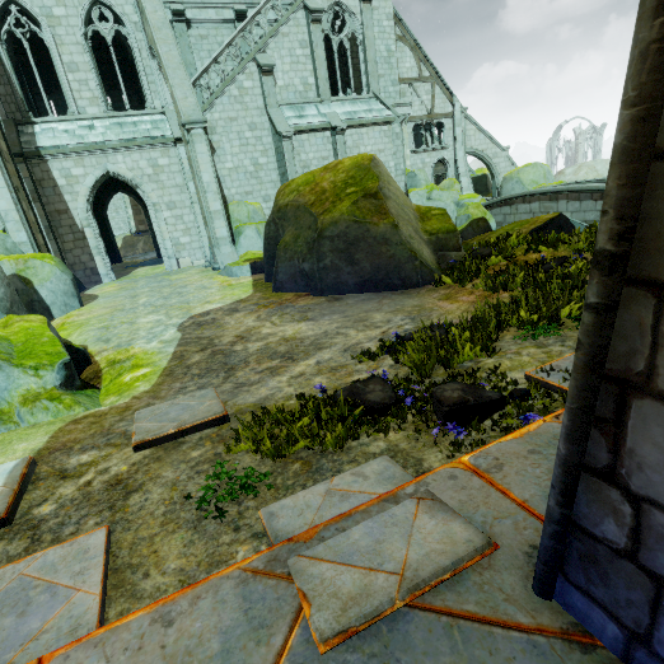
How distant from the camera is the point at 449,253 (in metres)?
11.0

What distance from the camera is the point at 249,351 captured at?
732 cm

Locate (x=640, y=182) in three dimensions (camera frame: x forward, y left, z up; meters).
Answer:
(1.15, -0.86, 0.41)

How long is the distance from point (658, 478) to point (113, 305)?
14.9 m

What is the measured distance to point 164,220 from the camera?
66.3ft

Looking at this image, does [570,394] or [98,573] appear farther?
[98,573]

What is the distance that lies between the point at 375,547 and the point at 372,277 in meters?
8.14

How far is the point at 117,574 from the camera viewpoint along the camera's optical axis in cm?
275

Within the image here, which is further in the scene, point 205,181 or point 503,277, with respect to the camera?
point 205,181

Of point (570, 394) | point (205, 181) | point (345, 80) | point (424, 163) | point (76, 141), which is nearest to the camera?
point (570, 394)

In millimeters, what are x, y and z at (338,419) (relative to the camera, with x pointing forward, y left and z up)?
(4167, -71, -905)

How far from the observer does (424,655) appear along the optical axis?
179 cm

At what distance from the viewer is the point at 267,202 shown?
23455 mm

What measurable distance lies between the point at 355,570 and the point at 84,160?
2149 cm

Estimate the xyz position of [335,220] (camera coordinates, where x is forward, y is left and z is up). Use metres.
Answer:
(10.49, -0.08, 2.82)

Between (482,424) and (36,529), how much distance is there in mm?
3949

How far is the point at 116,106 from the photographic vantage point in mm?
27551

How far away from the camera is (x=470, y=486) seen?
2.74 metres

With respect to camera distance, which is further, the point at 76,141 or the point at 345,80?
the point at 345,80

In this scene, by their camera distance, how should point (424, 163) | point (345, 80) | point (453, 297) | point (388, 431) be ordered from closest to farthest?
point (388, 431)
point (453, 297)
point (345, 80)
point (424, 163)

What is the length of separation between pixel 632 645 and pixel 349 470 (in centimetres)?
214

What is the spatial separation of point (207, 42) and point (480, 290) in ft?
75.1

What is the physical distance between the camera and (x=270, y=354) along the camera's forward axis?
23.1 ft
